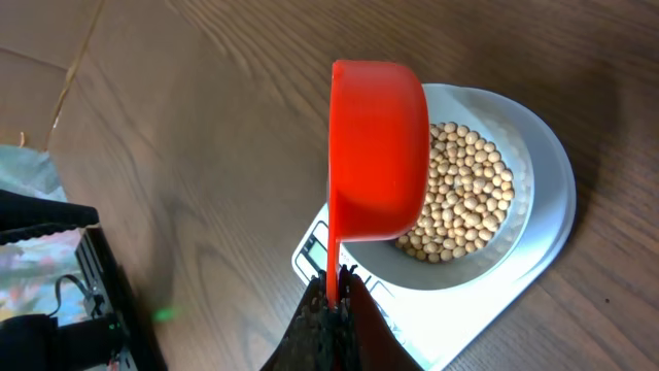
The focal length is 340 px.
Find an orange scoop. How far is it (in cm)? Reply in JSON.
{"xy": [378, 109], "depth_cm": 9.3}
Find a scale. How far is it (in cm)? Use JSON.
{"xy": [470, 304], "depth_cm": 22.5}
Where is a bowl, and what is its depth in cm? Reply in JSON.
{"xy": [472, 107], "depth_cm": 19.0}
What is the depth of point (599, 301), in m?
0.205
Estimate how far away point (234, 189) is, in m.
0.399
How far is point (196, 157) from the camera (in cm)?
44.7
